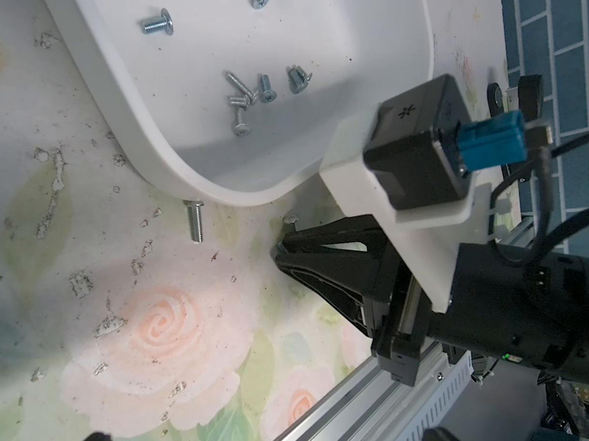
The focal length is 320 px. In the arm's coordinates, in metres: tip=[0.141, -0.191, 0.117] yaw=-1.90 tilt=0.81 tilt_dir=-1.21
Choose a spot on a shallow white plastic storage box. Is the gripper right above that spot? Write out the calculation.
Shallow white plastic storage box: pixel (138, 109)
Where the gripper would land: (147, 350)
Offset right in the image ~ -0.025 m
Offset up in the image ~ 0.097 m
Image right, in the arm's axes = (cos(yaw), sin(yaw)) = (cos(-1.90), sin(-1.90)) = (-0.323, -0.946)
Image up, in the arm's axes = (-sin(yaw), cos(yaw)) = (0.946, -0.323)
Move = offset right * image right + offset up * image up = -0.025 * (-0.323, -0.946) + 0.097 * (0.946, -0.323) = (0.100, -0.008) m
Target = tip + move = (0.141, -0.191) + (0.100, -0.008) = (0.241, -0.199) m
Length of the move = sqrt(0.100**2 + (-0.008)**2) = 0.100 m
Lined up (within 0.02 m)? 0.100 >= 0.02, so no
